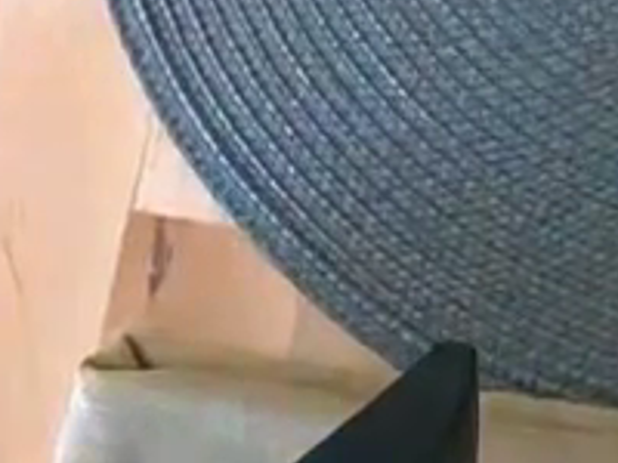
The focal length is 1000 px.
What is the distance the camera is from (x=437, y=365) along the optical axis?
0.319 ft

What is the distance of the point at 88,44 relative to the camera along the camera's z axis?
260 mm

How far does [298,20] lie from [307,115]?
0.024 m

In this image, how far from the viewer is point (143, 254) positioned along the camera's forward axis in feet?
0.823

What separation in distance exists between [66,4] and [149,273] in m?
0.071

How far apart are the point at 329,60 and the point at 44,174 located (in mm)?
74

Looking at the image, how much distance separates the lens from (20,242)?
0.841 feet

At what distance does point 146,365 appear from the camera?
9.73 inches

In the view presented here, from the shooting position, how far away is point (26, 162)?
0.849 ft

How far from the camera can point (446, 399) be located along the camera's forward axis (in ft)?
0.293

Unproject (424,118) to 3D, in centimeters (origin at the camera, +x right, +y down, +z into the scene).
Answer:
(2.9, -2.7, 24.1)

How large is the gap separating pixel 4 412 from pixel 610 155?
0.155m

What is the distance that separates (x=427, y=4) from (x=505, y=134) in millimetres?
38

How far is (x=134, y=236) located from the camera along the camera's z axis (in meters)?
0.252

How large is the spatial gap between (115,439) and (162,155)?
0.068m

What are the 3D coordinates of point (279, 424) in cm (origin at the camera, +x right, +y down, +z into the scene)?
(-0.5, 4.2, 22.3)

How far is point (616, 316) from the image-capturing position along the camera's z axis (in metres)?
0.228

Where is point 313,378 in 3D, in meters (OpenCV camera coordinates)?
(0.002, 0.034, 0.240)
